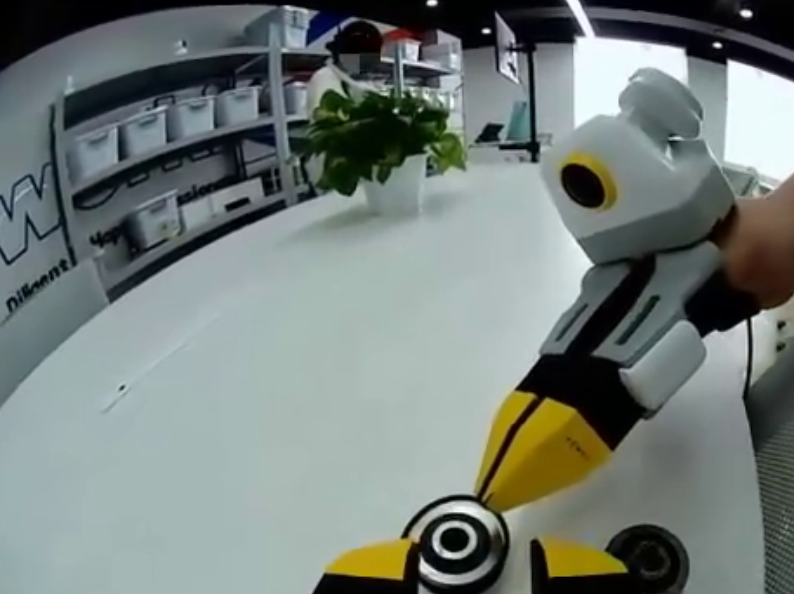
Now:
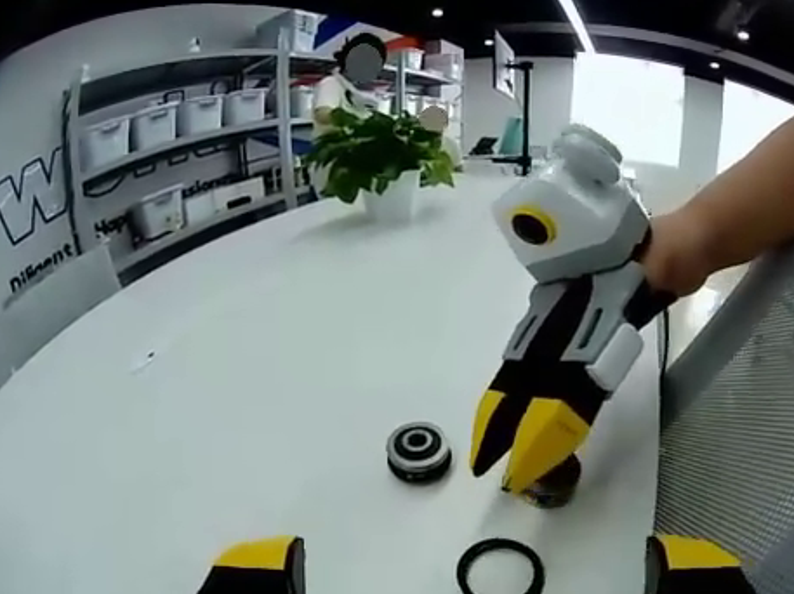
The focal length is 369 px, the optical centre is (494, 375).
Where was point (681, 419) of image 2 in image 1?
[774, 454]
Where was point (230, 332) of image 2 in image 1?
[210, 355]
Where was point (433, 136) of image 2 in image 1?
[439, 116]
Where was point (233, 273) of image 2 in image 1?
[222, 281]
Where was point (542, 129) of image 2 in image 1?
[549, 114]
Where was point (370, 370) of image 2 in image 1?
[380, 409]
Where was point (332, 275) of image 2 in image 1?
[330, 278]
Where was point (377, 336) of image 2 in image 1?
[387, 357]
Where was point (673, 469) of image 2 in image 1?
[768, 521]
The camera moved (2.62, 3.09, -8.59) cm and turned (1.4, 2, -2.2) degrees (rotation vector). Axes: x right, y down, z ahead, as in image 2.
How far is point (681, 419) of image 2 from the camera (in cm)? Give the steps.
Match in image 1: (774, 454)
Lens distortion: too large to triangulate
Estimated depth ≈ 29.8 cm
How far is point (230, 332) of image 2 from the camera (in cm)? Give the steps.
Match in image 1: (210, 355)
Lens distortion: too large to triangulate
Estimated depth ≈ 39.5 cm
